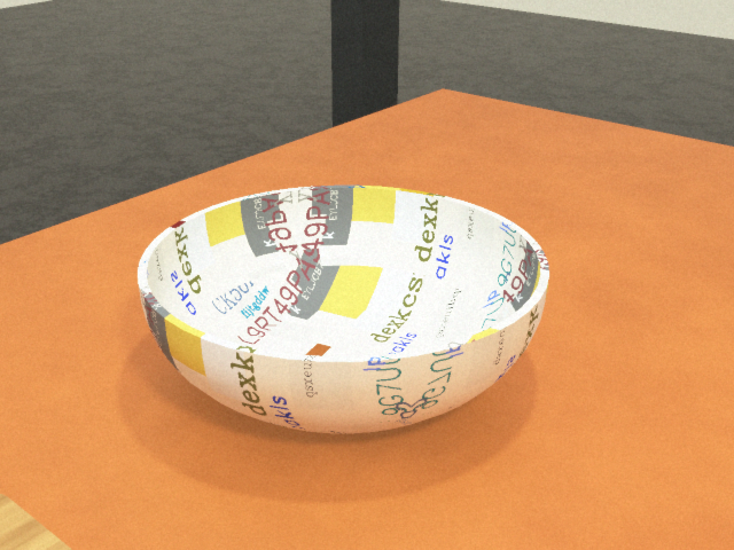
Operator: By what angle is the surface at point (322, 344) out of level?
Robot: 0°
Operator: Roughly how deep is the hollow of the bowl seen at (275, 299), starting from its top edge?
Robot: 5cm
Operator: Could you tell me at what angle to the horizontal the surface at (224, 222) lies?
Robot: 85°
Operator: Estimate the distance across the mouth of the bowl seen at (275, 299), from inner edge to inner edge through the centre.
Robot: 17cm
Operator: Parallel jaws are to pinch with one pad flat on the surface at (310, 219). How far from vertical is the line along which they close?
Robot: 77°
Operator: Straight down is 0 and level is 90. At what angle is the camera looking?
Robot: 64°
